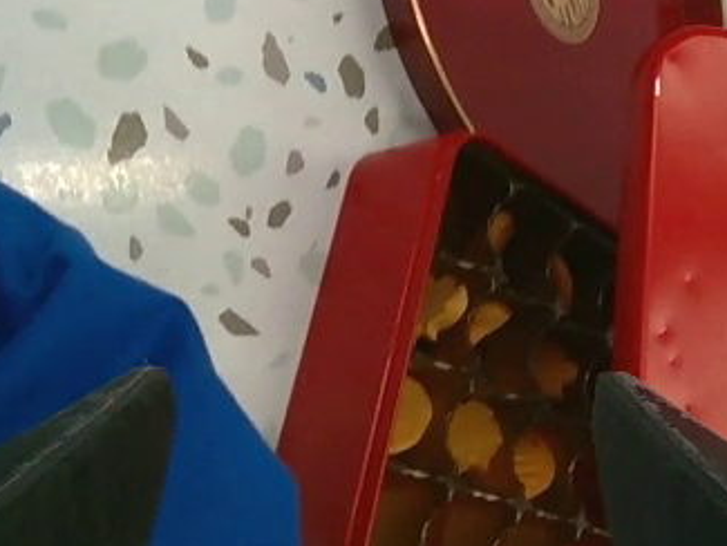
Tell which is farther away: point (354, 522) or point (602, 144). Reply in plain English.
Point (602, 144) is the more distant one.
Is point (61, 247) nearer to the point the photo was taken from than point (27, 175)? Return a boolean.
true
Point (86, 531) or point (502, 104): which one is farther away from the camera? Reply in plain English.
That's point (502, 104).
